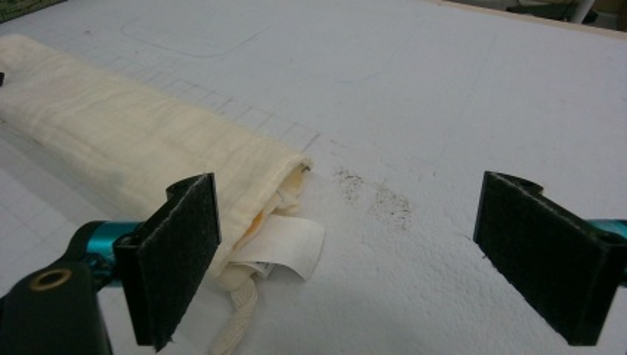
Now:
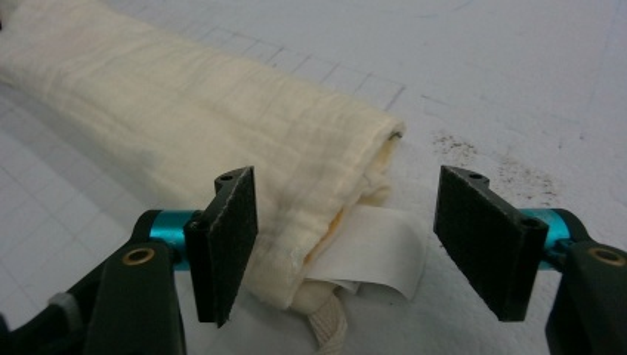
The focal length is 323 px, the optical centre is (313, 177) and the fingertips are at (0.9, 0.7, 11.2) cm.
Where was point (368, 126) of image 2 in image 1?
[284, 157]
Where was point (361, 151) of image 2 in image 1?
[277, 172]
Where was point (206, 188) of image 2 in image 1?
[159, 195]
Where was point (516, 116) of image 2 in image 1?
[394, 158]
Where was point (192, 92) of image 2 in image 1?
[157, 131]
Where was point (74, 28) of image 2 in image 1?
[60, 77]
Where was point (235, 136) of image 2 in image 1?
[187, 161]
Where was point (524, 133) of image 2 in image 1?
[397, 170]
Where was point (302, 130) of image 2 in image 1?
[237, 158]
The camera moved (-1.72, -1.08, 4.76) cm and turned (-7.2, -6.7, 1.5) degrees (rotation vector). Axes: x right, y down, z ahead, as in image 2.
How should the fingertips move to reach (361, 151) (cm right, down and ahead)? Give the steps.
In image 1: (277, 172)
Lens distortion: small
Without the rotation = (277, 172) rotated by (7.2, 6.7, -1.5) degrees = (314, 132)
Disparity in x = 314 - 361 = -47 px
Pixels from centre = 314 - 313 = 1 px
Depth = (focal length × move right - pixels from centre × move ahead) / disparity = (323 × (-1.72) - 1 × 4.76) / (-47) = (-555.56 - 4.76) / (-47) = -560.32 / (-47) = 11.9 cm
Right of the camera = (x - centre x) × depth / focal length = (361 - 313) × 11.9 / 323 = 1.8 cm
Down from the camera = (y - centre y) × depth / focal length = (151 - 177) × 11.9 / 323 = -1.0 cm
From the fingertips = (right, down, depth) - fingertips = (1.8, -1.0, 11.9) - (0.9, 0.7, 11.2) = (0.9, -1.7, 0.7) cm
Between the fingers? maybe
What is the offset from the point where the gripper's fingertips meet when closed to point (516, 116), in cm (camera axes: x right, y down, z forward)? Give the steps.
In image 1: (394, 158)
Lens distortion: small
Without the rotation = (394, 158) rotated by (7.2, 6.7, -1.5) degrees = (436, 112)
Disparity in x = 436 - 516 = -80 px
Pixels from centre = 436 - 313 = 123 px
Depth = (focal length × move right - pixels from centre × move ahead) / disparity = (323 × (-1.72) - 123 × 4.76) / (-80) = (-555.56 - 585.48) / (-80) = -1141.04 / (-80) = 14.3 cm
Right of the camera ≈ 9.2 cm
Down from the camera ≈ -2.7 cm
From the fingertips = (right, down, depth) - fingertips = (9.2, -2.7, 14.3) - (0.9, 0.7, 11.2) = (8.3, -3.4, 3.1) cm
Between the fingers? no
